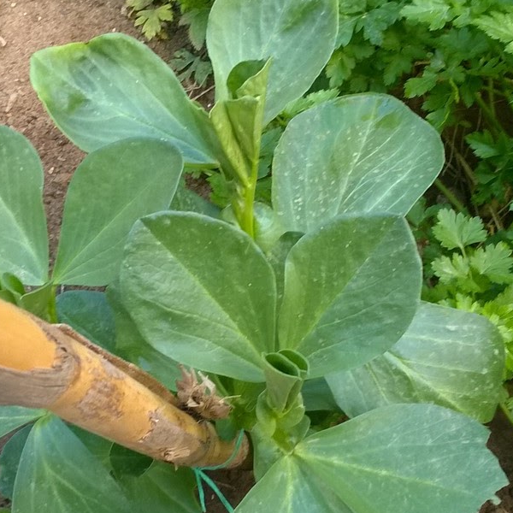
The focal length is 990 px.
### What depth does the camera see the green leaf at (406, 472) at?
1) 0.91 m
2) 0.17 m
3) 0.52 m
4) 0.30 m
4

